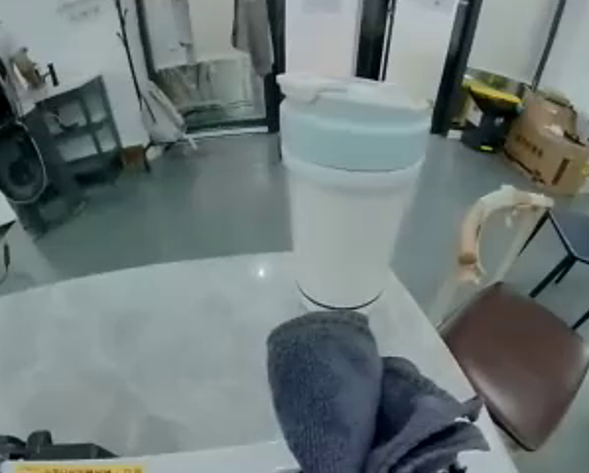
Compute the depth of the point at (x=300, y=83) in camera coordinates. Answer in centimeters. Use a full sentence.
The distance between the lens and the point at (x=300, y=83) is 16.2 centimeters.
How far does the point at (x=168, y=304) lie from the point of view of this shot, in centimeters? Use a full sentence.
From the lens, the point at (x=168, y=304) is about 28.5 centimeters away.
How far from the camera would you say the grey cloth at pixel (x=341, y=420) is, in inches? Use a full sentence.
Measured from the camera, the grey cloth at pixel (x=341, y=420) is 2.8 inches away.
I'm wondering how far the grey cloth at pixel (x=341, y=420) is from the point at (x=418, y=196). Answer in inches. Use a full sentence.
Going straight from the point at (x=418, y=196) to the grey cloth at pixel (x=341, y=420) covers 78.7 inches.
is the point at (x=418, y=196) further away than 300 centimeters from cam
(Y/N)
N
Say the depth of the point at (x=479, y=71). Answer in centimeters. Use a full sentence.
Relative to the camera, the point at (x=479, y=71) sits at a depth of 239.9 centimeters.
